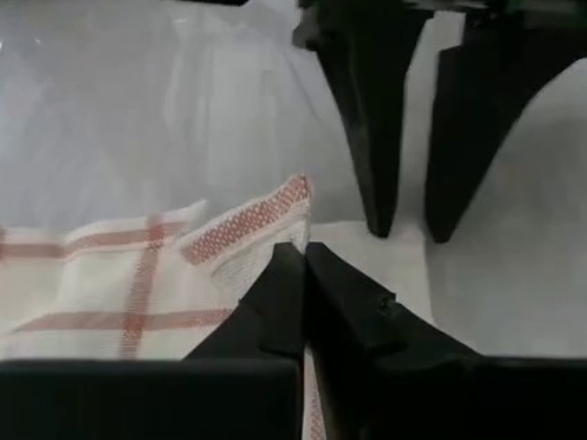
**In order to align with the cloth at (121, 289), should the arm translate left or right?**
The side of the gripper that the cloth at (121, 289) is on is the left.

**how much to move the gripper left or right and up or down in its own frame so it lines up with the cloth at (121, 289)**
Aligning the claw with the cloth at (121, 289) in the gripper frame takes 5.9 centimeters left and 3.1 centimeters down.

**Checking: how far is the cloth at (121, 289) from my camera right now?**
The camera is separated from the cloth at (121, 289) by 16.0 centimeters.

